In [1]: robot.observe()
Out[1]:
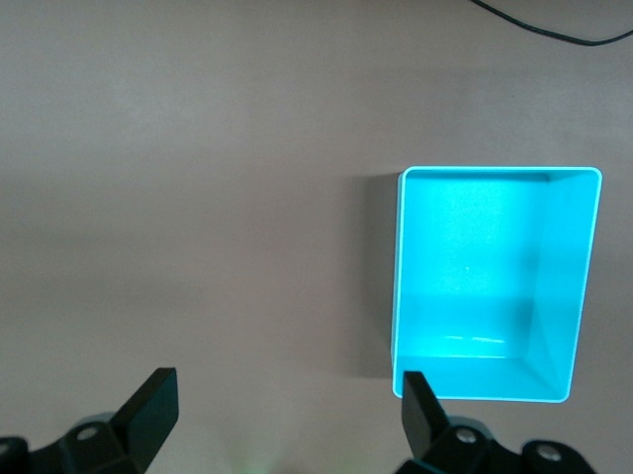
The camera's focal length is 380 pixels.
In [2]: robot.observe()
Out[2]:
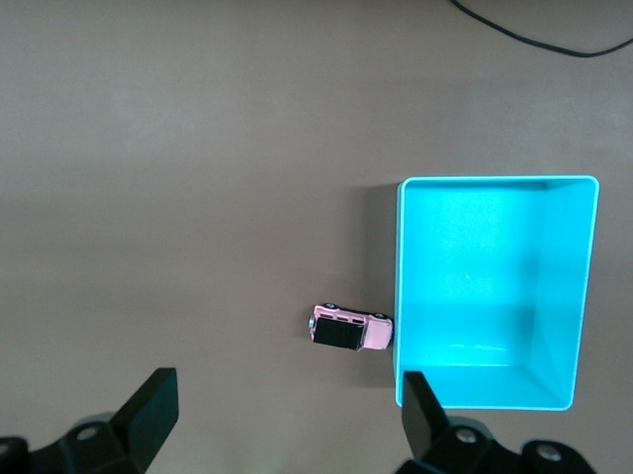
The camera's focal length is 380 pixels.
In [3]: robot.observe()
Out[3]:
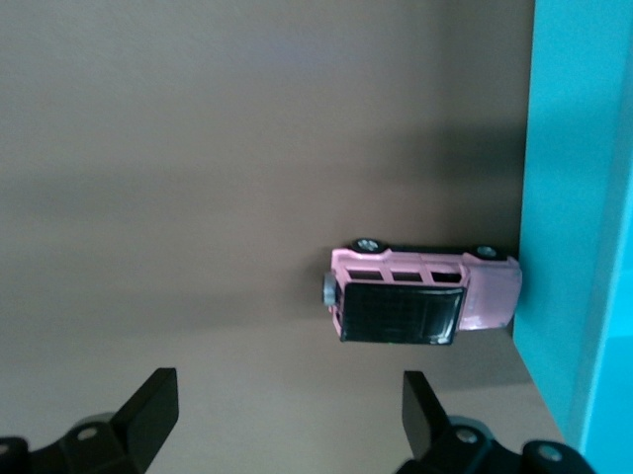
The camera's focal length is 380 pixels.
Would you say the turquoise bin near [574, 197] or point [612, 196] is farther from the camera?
turquoise bin near [574, 197]

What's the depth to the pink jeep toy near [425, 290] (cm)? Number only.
18.7

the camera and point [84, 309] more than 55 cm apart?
no

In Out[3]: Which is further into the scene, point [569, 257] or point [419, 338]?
point [419, 338]

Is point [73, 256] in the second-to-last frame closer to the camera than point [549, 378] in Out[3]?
no

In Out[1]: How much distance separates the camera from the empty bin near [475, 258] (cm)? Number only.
55.5

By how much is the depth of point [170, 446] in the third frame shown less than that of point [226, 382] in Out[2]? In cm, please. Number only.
33.1

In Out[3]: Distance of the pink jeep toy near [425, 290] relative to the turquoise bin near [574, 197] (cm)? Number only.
7.4

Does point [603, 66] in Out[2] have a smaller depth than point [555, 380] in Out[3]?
no

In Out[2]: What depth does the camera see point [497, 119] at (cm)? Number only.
51.2

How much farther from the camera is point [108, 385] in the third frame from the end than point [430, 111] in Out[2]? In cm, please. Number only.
11.4

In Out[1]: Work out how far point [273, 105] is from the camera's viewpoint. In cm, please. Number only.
52.4

